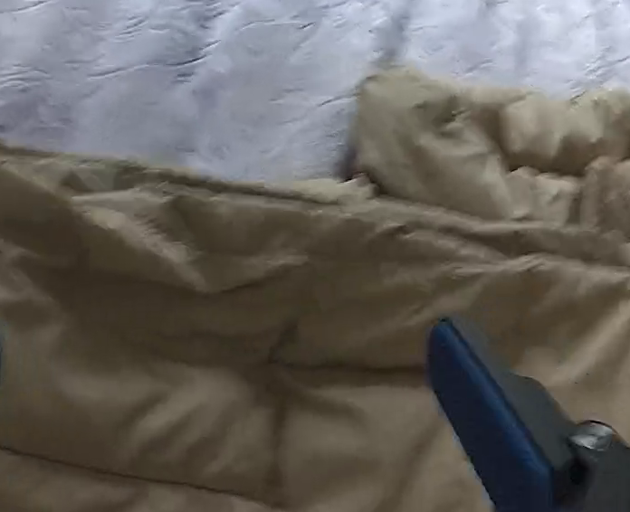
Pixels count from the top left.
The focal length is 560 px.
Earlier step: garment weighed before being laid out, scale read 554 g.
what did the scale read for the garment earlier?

554 g

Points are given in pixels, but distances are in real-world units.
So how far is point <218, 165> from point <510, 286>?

About 6.2 in.

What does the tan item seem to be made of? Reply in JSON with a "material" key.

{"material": "fabric"}

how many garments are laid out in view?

just one

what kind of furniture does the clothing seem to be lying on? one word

Bed

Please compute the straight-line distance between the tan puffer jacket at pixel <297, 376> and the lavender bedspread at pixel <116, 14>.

My estimate is 9.5 in.

